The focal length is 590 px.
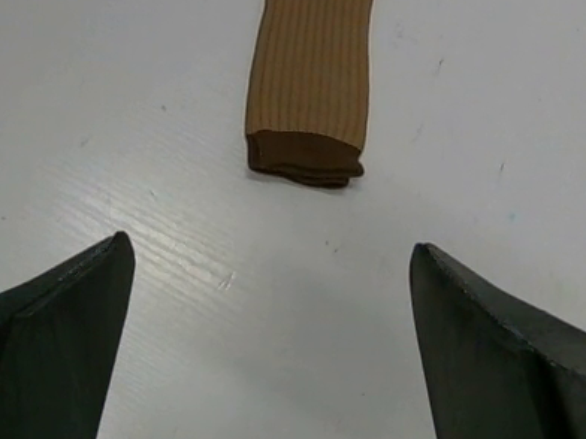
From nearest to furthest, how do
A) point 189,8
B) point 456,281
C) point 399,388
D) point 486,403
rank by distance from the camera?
point 486,403 → point 456,281 → point 399,388 → point 189,8

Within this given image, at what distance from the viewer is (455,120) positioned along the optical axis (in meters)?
0.410

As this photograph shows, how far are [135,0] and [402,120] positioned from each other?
0.650 feet

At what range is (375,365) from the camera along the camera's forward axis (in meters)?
0.361

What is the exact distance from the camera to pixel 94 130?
14.11 inches

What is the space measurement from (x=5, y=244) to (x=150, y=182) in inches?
3.49

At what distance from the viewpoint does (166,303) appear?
0.345m

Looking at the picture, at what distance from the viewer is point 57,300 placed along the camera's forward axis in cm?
10.5

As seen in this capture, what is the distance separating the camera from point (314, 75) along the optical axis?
15.20 inches

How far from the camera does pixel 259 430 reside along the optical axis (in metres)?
0.340

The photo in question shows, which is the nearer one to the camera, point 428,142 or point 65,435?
point 65,435

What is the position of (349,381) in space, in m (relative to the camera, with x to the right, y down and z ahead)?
(0.034, 0.097, 0.356)

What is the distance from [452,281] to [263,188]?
263 millimetres

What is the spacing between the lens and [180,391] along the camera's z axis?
336 millimetres

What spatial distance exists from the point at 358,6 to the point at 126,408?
0.301 metres

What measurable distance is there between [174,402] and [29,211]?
139mm

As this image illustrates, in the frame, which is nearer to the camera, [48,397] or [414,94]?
[48,397]

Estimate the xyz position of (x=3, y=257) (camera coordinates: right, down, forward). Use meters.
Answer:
(-0.164, 0.021, 0.333)

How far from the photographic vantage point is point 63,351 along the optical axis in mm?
108

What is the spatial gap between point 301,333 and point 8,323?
27.5 centimetres

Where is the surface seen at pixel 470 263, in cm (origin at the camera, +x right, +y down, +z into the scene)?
(11.7, 2.9, 38.8)

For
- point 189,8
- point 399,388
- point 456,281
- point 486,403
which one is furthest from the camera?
point 189,8
